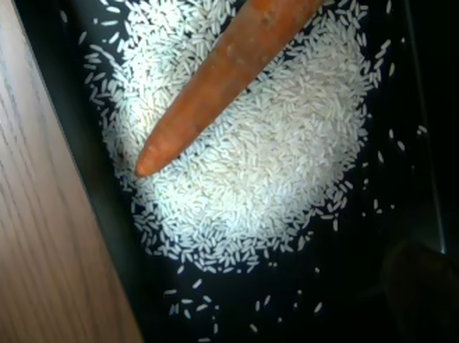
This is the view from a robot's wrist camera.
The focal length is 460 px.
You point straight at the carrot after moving 2.7 cm to the right and 0.0 cm up.
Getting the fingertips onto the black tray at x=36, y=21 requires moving 5.7 cm to the left, 2.0 cm up and 11.9 cm forward.
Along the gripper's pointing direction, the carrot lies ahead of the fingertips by 11.9 cm.
